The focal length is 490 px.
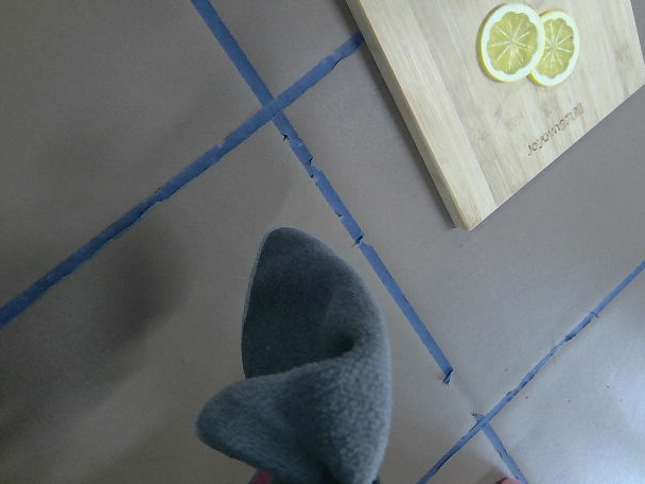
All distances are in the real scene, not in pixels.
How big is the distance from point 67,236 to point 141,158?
0.225 ft

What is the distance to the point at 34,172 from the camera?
0.298m

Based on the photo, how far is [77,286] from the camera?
0.326 metres

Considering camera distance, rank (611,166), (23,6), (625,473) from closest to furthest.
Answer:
(23,6) < (611,166) < (625,473)

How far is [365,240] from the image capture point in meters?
0.406

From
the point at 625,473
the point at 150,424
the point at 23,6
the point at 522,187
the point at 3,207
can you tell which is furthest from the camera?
the point at 625,473

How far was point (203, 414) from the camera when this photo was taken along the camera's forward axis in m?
0.187

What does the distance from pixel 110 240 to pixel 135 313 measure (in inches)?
2.20

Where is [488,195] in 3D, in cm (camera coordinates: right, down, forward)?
(14.3, -4.0, 42.7)

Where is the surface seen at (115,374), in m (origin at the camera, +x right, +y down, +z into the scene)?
(-0.148, 0.095, 0.352)

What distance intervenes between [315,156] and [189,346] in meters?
0.171

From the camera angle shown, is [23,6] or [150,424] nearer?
[23,6]

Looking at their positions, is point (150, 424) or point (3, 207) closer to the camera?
point (3, 207)

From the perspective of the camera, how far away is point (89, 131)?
304mm

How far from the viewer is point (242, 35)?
1.069 ft

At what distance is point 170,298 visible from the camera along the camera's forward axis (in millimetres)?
353

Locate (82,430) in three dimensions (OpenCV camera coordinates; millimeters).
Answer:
(-173, 136, 353)

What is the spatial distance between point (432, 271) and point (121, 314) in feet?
0.851

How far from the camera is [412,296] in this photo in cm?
44.1

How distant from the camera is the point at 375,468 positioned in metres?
0.141

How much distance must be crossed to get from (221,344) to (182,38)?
0.718 ft

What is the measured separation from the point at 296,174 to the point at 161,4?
14.0 cm

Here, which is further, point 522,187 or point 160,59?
point 522,187
